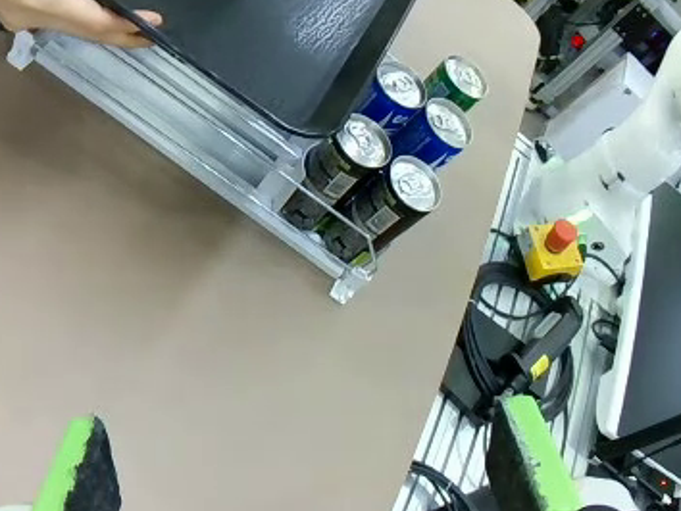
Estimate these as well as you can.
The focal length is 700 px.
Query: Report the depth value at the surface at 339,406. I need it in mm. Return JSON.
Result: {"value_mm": 588}
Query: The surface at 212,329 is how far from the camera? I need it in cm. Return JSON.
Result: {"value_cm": 55.3}
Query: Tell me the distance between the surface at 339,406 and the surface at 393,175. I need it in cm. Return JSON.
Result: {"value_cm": 20.0}
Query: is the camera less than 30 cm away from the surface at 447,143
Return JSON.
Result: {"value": false}
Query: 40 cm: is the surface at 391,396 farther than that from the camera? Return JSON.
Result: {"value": true}
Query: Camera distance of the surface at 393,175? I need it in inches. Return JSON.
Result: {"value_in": 21.8}
